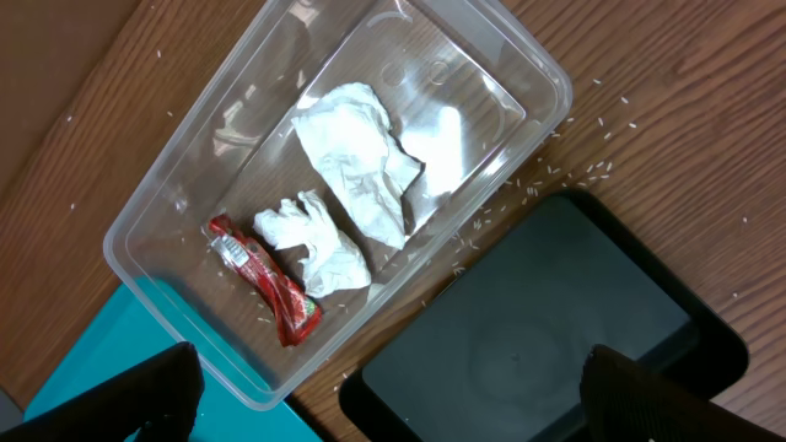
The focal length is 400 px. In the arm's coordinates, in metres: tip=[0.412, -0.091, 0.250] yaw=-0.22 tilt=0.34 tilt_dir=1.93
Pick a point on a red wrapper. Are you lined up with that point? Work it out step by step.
Red wrapper: pixel (247, 258)
Where the gripper would land: (439, 237)
Error right in the image ~ -0.179 m
Error up in the image ~ -0.042 m
Image right, in the arm's axes = (cos(yaw), sin(yaw)) = (cos(-0.22), sin(-0.22)) = (0.976, -0.218)
Image up, in the arm's axes = (-sin(yaw), cos(yaw)) = (0.218, 0.976)
Move = error right * image right + error up * image up = -0.179 * (0.976, -0.218) + (-0.042) * (0.218, 0.976) = (-0.184, -0.002) m
New position = tip + move = (0.412, -0.091) + (-0.184, -0.002) = (0.228, -0.093) m
Length of the move = sqrt((-0.184)**2 + (-0.002)**2) = 0.184 m
Lined up (within 0.02 m)? 0.184 >= 0.02, so no
